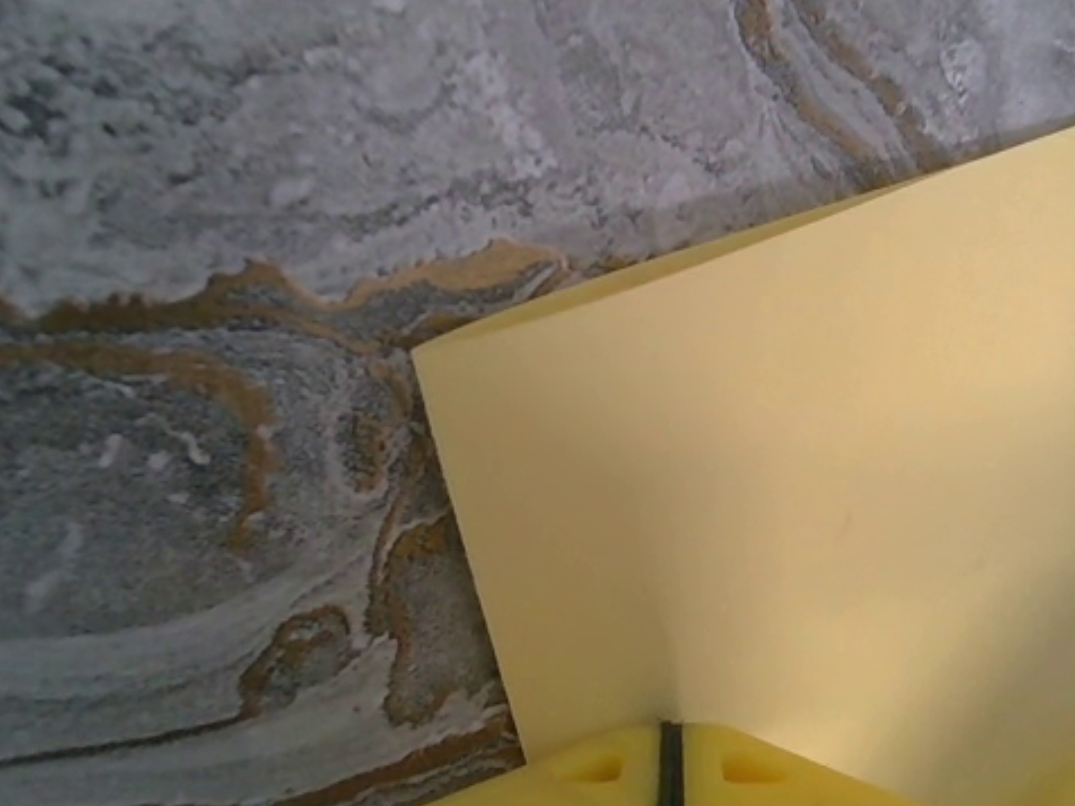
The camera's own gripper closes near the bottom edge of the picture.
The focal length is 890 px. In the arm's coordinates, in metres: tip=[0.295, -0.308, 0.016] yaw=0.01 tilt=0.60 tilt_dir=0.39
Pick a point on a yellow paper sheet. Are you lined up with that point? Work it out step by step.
Yellow paper sheet: at (784, 475)
Spot straight below the gripper: (660, 766)
Gap right in the image ≈ 0.014 m
Gap up in the image ≈ 0.031 m
Image right, in the arm's axes = (cos(yaw), sin(yaw)) = (cos(0.01), sin(0.01)) = (1.000, 0.010)
Image up, in the arm's axes = (-sin(yaw), cos(yaw)) = (-0.010, 1.000)
Move = gap right × image right + gap up × image up = 0.014 × (1.000, 0.010) + 0.031 × (-0.010, 1.000) = (0.014, 0.031) m
New position = tip + move = (0.295, -0.308) + (0.014, 0.031) = (0.309, -0.277) m
Length of the move = √(0.014² + 0.031²) = 0.034 m
Lined up (within 0.02 m)? 0.034 ≥ 0.02, so no
